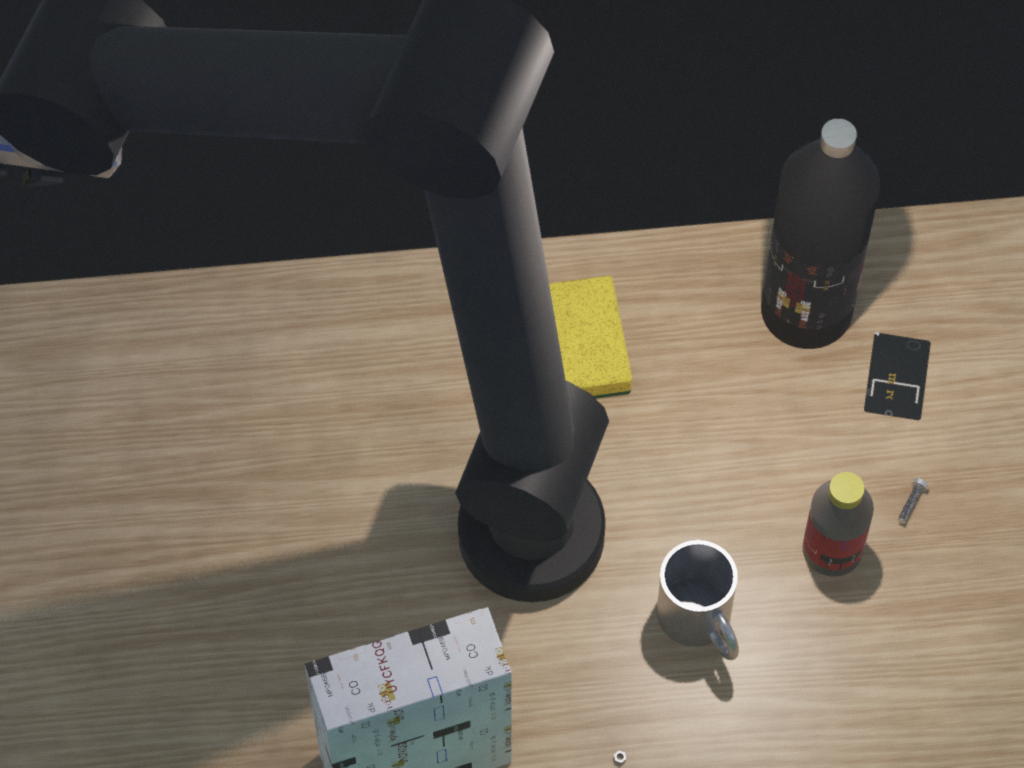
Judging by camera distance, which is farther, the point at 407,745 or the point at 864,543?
the point at 864,543

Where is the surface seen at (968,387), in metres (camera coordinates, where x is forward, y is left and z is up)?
(2.763, -0.429, -0.003)

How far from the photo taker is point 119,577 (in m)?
2.67

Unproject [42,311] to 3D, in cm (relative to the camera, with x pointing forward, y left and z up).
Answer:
(280.0, 44.8, 6.9)

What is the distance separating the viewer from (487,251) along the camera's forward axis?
2.18 m

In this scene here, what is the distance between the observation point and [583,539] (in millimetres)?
2652

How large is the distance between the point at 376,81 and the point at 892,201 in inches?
68.92

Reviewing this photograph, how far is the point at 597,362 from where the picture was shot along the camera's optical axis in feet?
8.99

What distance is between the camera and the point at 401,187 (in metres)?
3.72

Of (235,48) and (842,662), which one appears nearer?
(235,48)

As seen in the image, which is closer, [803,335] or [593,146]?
[803,335]

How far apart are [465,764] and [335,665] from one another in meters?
0.21

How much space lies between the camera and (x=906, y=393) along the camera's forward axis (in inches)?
108.62

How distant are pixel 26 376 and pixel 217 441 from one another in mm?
195

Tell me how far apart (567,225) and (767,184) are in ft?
0.86

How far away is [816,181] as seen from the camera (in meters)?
2.56

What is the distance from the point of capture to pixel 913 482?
2.70 m
